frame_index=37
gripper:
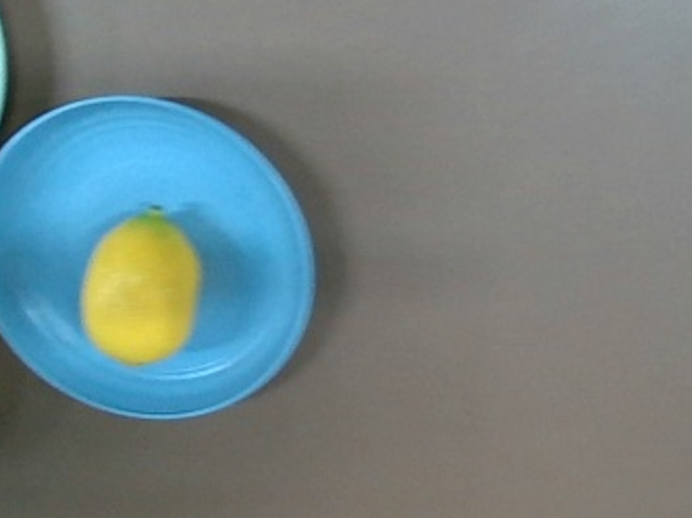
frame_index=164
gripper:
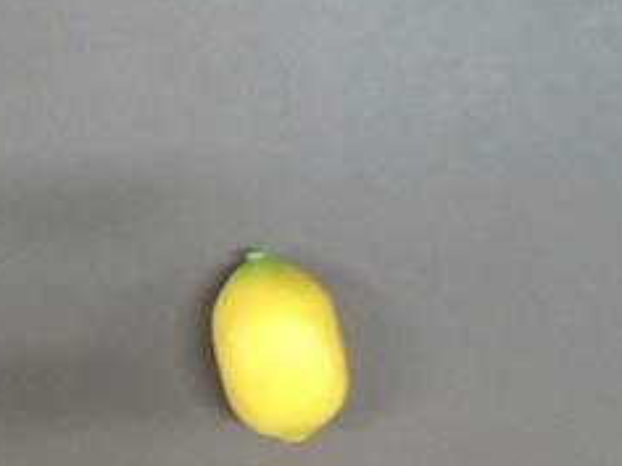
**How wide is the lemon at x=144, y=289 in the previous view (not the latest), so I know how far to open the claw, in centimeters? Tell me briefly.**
About 6.0cm, judging by the image.

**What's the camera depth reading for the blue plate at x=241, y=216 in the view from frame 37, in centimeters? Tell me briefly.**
47.0cm or so.

